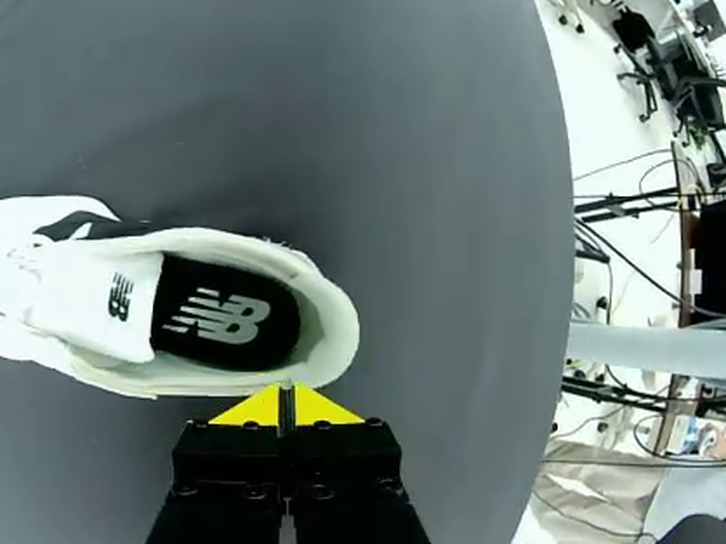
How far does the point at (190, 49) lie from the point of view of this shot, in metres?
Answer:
about 0.228 metres
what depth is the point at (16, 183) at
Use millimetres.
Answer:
about 174 millimetres
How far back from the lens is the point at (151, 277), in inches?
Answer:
about 5.8 inches
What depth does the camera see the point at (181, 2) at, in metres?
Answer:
about 0.223 metres
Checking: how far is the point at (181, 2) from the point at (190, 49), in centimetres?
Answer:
about 5.8 centimetres
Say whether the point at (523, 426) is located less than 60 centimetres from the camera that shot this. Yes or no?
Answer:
yes
